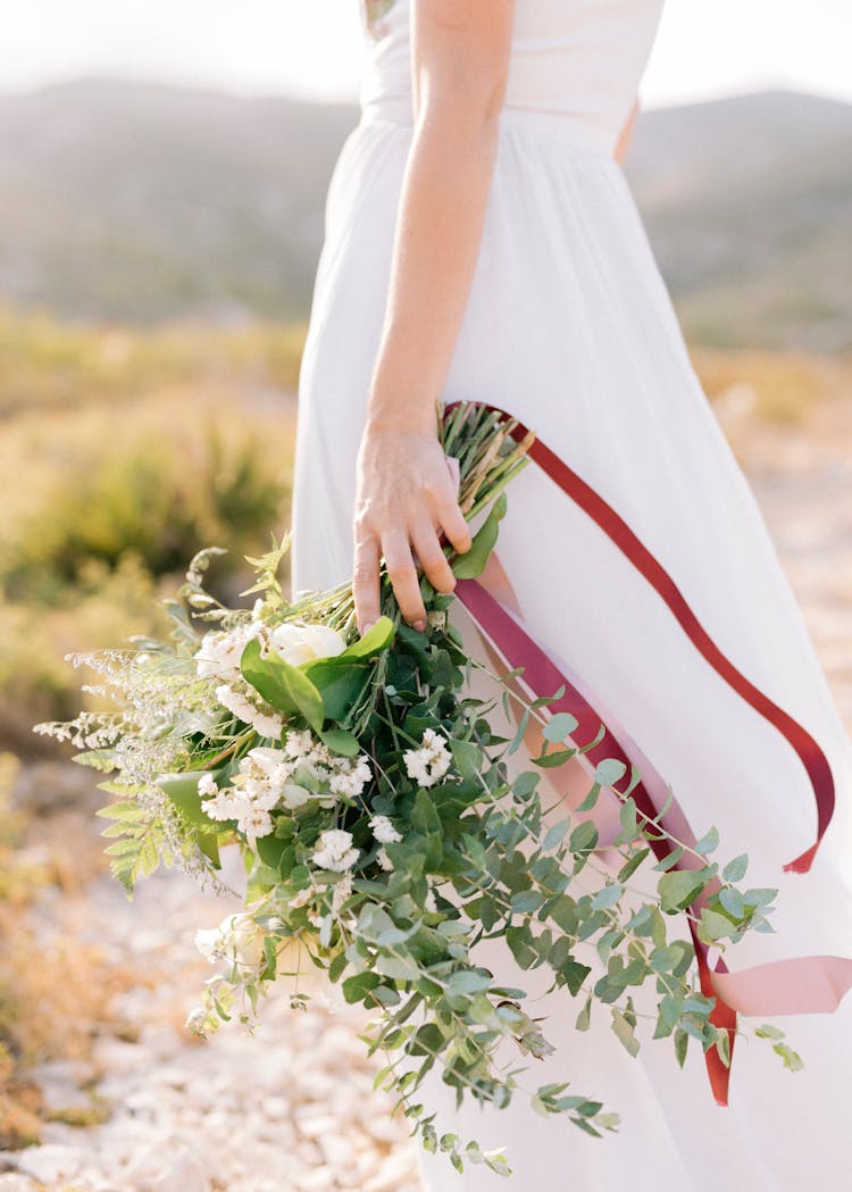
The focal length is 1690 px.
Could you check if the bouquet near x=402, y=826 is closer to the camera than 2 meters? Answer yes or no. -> yes
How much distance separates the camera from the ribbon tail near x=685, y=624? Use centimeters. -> about 150.8 centimeters
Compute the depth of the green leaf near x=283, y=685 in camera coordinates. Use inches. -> about 50.1 inches
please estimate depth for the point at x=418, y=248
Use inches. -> about 54.3 inches
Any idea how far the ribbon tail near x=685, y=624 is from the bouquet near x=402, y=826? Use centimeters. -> about 35.9 centimeters
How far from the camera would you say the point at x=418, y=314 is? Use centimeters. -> about 137.9 centimeters
